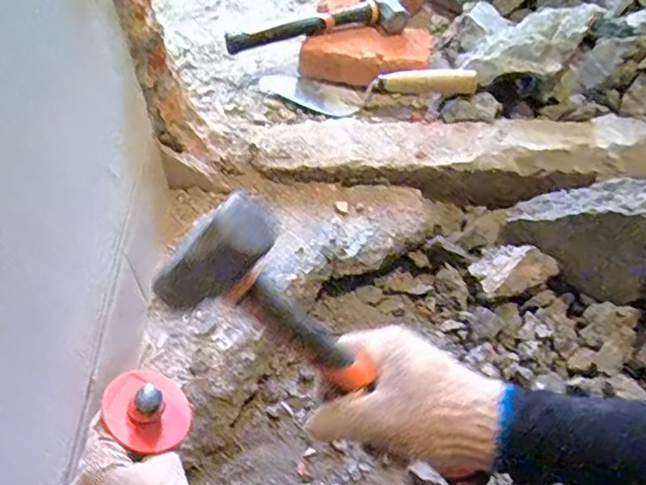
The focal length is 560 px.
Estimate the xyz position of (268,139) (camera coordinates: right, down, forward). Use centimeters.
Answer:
(-7.9, -14.5, 82.1)

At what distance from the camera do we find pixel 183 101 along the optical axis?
0.756 m

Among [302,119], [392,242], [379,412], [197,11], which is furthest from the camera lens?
[197,11]

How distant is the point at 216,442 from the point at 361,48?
24.90 inches

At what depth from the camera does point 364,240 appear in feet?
2.472

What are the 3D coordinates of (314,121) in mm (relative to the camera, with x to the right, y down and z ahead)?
(-15, -180, 869)

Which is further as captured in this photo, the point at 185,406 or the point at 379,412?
the point at 185,406

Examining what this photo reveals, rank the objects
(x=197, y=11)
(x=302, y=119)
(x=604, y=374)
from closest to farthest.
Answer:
1. (x=604, y=374)
2. (x=302, y=119)
3. (x=197, y=11)

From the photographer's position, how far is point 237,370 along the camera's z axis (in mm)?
643

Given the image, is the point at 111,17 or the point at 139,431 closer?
the point at 139,431

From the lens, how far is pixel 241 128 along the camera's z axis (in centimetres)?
84.5

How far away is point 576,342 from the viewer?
2.235ft

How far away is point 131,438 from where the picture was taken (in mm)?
454

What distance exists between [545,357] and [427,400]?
0.375m

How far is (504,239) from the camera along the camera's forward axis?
2.566 ft

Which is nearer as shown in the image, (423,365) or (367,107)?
(423,365)

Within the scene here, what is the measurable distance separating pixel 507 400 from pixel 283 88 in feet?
2.235

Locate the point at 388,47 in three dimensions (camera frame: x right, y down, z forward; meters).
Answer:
(0.100, -0.302, 0.924)

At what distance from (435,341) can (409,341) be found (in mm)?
348

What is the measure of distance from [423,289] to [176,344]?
33.2 cm

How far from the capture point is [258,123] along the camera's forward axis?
2.890 feet

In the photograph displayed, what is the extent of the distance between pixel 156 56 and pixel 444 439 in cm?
54.6

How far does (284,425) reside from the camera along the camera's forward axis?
65.0 cm
